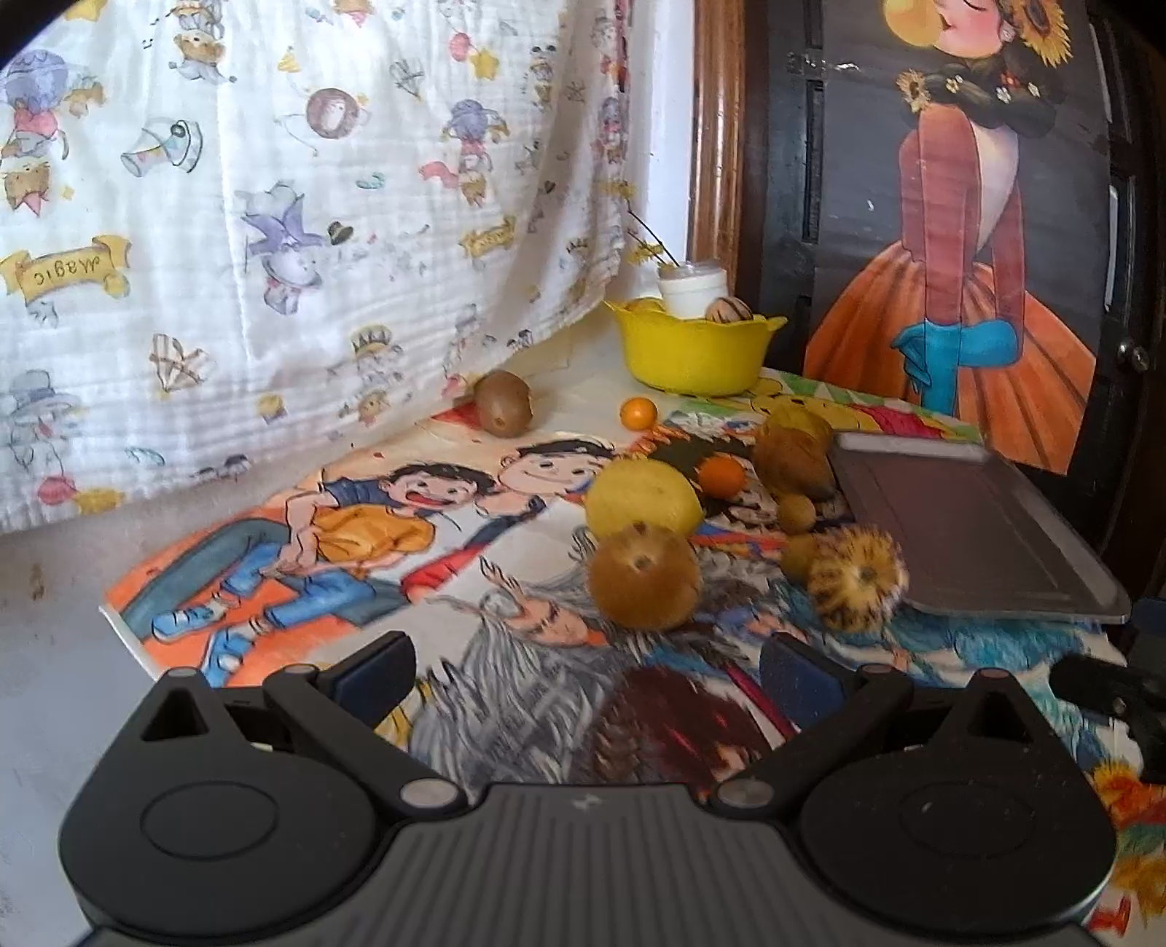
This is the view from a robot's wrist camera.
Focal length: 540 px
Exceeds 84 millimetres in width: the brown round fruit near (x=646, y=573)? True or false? false
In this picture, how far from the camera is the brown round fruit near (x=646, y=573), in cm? 22.4 centimetres
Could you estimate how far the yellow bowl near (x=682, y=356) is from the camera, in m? 0.573 metres
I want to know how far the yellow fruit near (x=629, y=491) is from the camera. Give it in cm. 27.4 centimetres
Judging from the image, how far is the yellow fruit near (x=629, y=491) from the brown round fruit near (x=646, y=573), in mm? 62 millimetres
